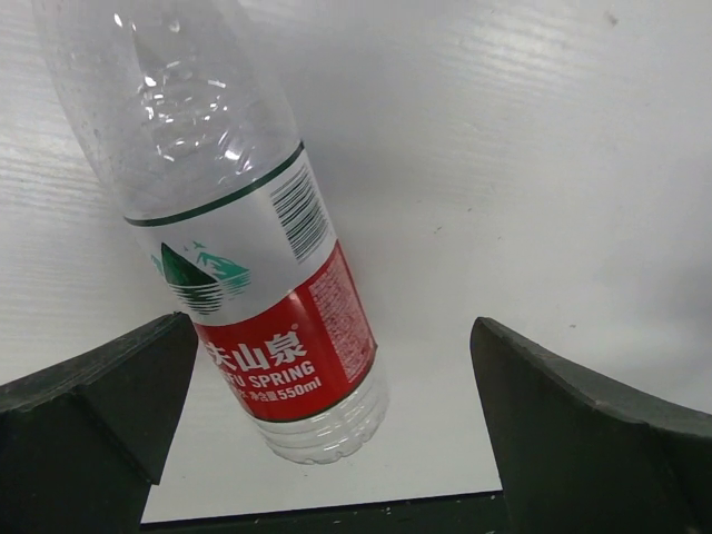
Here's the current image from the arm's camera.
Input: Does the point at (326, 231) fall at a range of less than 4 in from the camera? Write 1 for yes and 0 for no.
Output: 0
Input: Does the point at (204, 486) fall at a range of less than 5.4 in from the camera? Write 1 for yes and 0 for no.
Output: 0
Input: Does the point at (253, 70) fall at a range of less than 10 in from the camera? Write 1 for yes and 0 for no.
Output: 1
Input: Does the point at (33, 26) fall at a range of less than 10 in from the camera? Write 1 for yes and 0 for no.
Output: 1
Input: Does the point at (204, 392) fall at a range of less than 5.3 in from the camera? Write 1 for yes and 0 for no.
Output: 0
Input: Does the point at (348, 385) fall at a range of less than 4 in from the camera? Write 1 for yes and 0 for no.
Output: 0
